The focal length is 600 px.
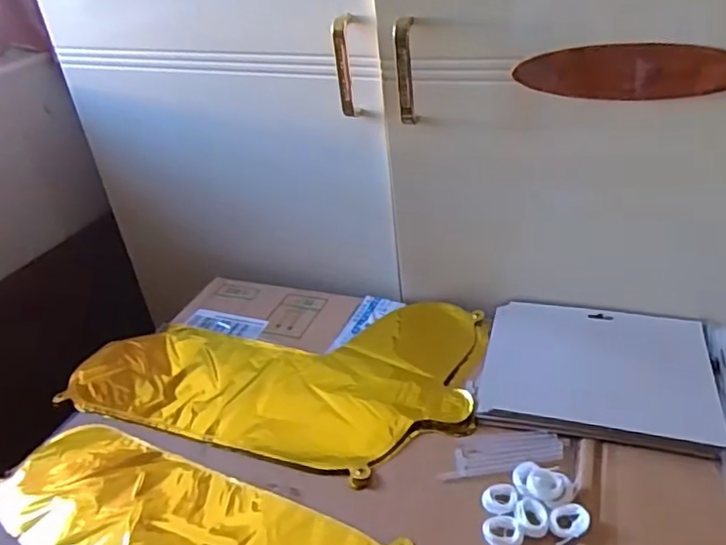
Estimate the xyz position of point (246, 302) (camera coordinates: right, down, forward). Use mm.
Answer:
(-145, 36, 756)

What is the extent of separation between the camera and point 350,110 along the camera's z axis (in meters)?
0.613

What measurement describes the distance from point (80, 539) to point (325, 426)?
0.210 metres

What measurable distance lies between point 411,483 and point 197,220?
27.52 inches

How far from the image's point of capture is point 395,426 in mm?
551

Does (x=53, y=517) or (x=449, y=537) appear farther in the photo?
(x=53, y=517)

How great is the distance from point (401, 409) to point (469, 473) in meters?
0.087

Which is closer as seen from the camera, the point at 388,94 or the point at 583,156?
the point at 388,94

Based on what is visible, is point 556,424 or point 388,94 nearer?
point 556,424

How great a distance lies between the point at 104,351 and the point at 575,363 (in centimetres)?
51.7

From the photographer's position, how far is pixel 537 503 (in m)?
0.470

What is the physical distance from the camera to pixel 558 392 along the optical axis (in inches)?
22.20

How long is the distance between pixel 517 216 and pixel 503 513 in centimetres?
33.4

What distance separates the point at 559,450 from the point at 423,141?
32.9 centimetres

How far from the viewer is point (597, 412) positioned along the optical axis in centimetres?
53.9

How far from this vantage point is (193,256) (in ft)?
3.552

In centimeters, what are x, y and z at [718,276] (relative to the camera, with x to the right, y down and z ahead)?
(38.7, 0.4, 63.4)

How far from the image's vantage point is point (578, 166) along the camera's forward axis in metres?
0.654

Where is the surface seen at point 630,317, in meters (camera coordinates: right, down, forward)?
(0.285, 0.047, 0.629)

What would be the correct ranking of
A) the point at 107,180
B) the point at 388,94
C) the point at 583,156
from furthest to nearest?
the point at 107,180
the point at 583,156
the point at 388,94

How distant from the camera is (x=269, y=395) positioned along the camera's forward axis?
608 millimetres

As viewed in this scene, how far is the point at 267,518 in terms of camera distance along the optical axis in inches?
19.30

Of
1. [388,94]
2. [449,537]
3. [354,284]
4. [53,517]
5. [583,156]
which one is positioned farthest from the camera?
[354,284]
